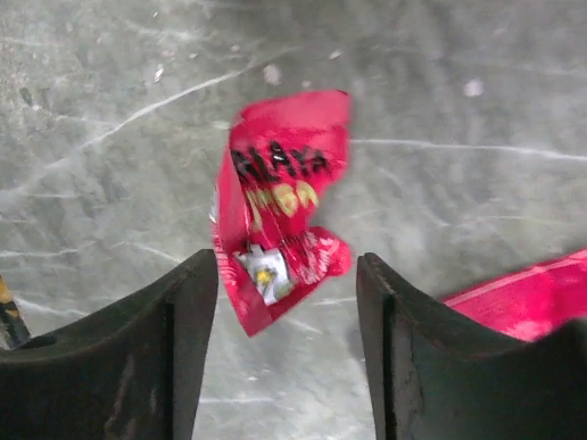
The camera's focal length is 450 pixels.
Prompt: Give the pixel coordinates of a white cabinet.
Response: No white cabinet in this image.

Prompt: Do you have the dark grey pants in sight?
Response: No.

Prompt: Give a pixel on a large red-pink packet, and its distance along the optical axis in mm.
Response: <569, 282>, 202 millimetres

